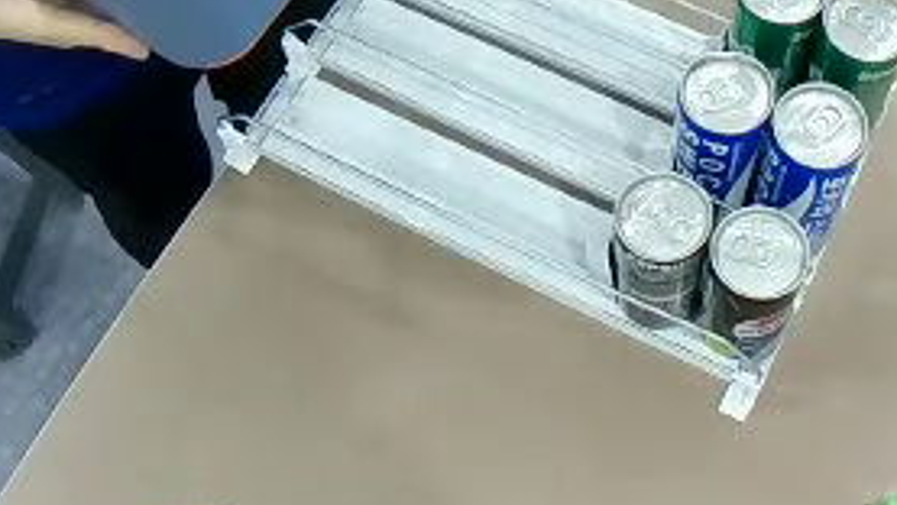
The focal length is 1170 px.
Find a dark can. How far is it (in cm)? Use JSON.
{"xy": [756, 250], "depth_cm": 59.3}
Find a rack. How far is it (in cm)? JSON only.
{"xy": [480, 92], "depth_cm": 77.5}
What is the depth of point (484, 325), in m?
0.711
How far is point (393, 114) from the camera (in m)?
0.770
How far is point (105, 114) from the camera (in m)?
0.957
